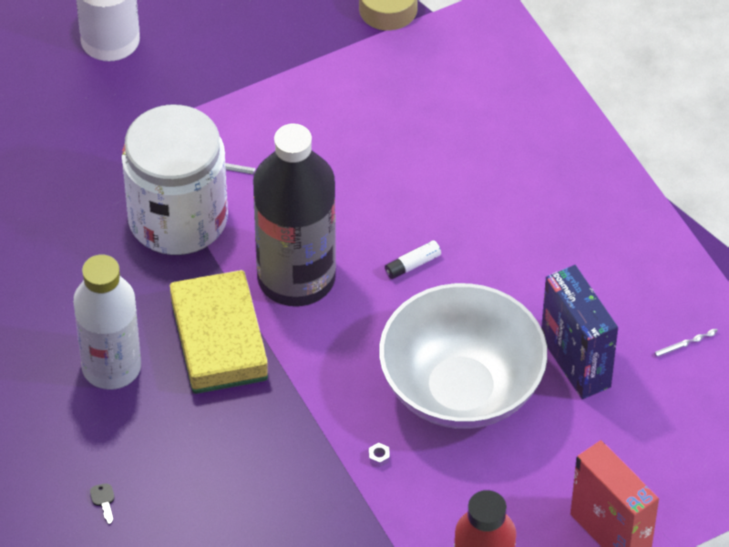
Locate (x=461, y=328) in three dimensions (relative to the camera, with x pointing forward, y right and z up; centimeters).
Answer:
(265.1, 8.3, -4.7)

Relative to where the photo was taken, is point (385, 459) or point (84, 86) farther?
point (84, 86)

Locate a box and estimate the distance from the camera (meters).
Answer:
(612, 500), 2.473 meters

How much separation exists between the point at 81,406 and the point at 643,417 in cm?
47.5

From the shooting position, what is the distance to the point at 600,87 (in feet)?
12.19

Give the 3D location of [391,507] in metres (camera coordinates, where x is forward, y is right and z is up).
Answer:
(2.563, 0.022, -0.193)

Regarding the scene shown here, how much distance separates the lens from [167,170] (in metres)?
2.63

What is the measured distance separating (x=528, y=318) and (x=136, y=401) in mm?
339

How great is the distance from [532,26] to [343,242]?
305mm

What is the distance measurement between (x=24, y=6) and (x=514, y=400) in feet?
2.08

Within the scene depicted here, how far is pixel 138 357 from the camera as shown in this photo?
8.615 feet

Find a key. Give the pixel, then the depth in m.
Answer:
(103, 499), 2.564 m

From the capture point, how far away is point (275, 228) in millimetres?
2598

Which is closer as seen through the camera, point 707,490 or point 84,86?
point 707,490

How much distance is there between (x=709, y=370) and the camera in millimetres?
2645

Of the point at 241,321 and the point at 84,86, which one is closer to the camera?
the point at 241,321

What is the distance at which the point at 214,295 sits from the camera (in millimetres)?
2655

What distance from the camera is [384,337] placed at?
2.60 metres

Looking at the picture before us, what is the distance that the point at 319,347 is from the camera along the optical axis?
2.66 meters
